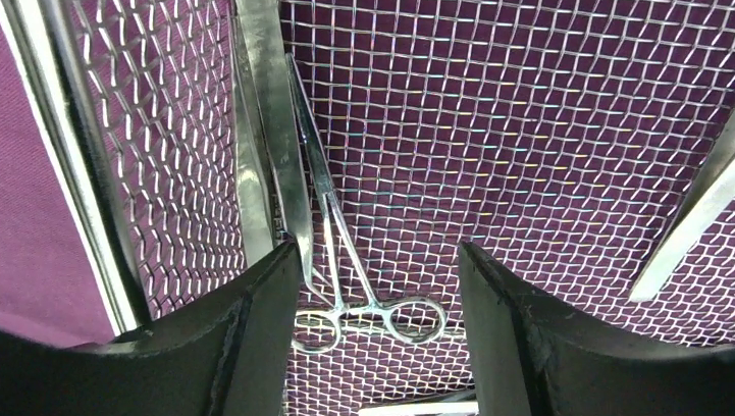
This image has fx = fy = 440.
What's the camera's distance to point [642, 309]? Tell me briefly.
Depth: 17.9 cm.
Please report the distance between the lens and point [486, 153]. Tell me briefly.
13.8 cm, roughly.
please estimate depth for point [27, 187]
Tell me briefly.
I'd say 14.7 cm.
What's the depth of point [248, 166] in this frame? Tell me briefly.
Point [248, 166] sits about 13.7 cm away.
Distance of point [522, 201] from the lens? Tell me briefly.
The depth is 14.9 cm.
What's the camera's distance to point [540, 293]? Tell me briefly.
10.1 cm or so.
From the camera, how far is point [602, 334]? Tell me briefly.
Close to 7.3 cm.
